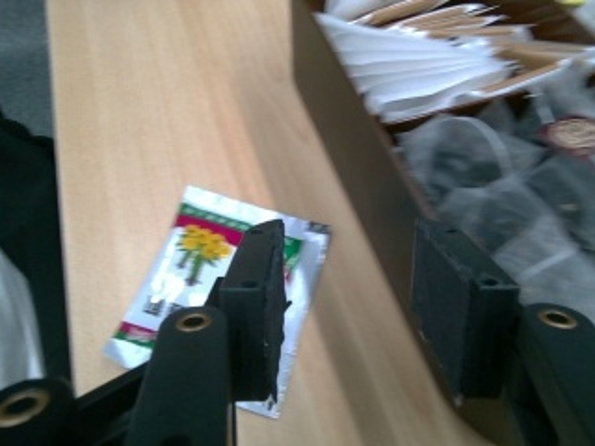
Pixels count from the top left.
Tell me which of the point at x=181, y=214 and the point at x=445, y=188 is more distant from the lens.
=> The point at x=181, y=214.
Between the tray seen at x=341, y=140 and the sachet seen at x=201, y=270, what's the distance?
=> Approx. 3.3 inches.
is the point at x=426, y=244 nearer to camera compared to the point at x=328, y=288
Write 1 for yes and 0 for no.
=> 1
